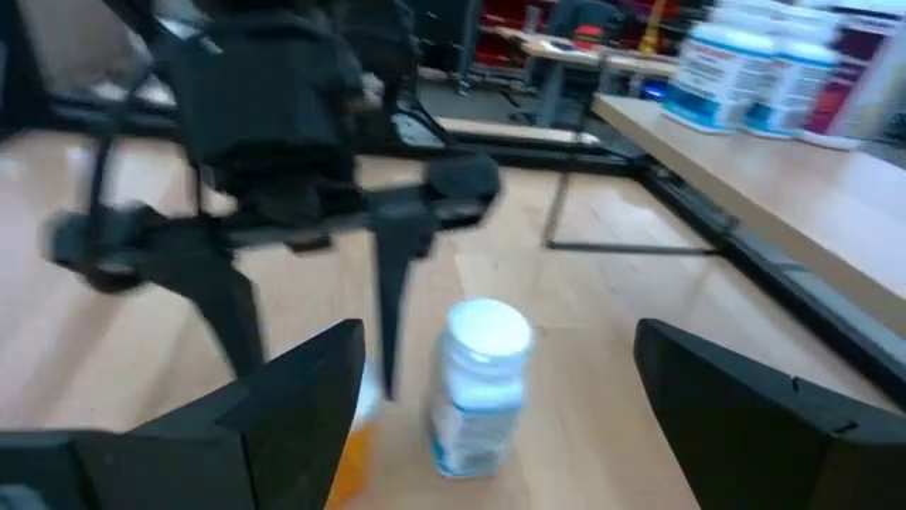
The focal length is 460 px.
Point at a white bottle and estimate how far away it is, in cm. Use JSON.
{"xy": [486, 339], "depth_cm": 20.0}
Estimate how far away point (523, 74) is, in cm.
352.2
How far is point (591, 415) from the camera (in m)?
0.28
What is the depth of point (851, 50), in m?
0.31
